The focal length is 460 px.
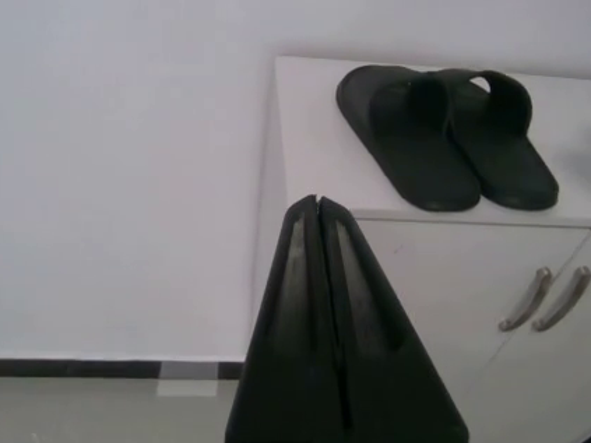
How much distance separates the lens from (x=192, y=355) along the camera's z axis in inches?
40.49

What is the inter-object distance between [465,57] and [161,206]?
508 mm

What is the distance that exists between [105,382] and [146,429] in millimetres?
150

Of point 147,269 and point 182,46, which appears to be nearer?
point 182,46

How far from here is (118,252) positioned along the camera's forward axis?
798mm

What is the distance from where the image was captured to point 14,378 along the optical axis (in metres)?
1.007

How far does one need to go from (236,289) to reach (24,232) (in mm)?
388

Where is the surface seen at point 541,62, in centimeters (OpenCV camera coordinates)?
(34.9, -22.7, 66.0)

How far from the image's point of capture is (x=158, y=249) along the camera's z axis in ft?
2.628

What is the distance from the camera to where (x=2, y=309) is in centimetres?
86.8

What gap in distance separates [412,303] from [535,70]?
16.90 inches

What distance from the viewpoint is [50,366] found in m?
0.989

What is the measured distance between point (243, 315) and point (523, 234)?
2.121 ft

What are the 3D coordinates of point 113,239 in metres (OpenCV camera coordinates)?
(-0.317, 0.031, 0.777)

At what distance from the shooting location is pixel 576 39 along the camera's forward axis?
64.6 cm

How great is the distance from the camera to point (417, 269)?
42.7cm

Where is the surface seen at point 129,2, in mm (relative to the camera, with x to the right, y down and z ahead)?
(-203, -266, 547)

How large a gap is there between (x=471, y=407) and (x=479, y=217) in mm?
381

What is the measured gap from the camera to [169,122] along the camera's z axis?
2.130ft

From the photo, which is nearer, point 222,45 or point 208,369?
point 222,45
